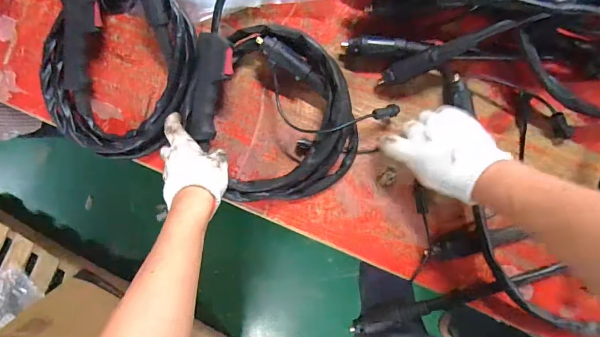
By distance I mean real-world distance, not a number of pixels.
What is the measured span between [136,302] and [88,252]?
128.3 cm

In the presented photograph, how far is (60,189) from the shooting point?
1467 mm

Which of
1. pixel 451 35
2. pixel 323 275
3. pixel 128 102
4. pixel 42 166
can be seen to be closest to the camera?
pixel 451 35

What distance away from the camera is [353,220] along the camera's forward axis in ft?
1.909

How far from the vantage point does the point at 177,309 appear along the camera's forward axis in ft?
1.235

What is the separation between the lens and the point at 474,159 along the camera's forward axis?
1.508ft

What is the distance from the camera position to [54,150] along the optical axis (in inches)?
57.29

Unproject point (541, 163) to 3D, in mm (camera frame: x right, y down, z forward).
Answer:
(342, -7, 549)

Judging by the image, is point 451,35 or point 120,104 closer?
point 451,35

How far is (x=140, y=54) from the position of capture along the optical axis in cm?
58.5

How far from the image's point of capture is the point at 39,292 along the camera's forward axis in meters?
1.353

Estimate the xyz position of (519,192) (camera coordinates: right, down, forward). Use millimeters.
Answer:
(234, 25, 413)

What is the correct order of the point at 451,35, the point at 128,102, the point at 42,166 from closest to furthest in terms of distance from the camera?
the point at 451,35, the point at 128,102, the point at 42,166

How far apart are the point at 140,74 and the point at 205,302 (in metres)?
1.038

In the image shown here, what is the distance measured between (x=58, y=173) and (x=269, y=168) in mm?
1289

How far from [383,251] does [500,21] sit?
35.7 cm

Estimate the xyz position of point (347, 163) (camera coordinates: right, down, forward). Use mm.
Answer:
(70, -8, 566)

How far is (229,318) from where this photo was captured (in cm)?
140.5

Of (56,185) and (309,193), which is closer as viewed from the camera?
(309,193)

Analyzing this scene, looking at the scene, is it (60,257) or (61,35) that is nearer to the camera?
(61,35)

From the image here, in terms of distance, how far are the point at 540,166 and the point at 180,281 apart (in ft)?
1.675

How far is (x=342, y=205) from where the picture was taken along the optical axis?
1.903 feet

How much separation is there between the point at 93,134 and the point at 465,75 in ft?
1.903
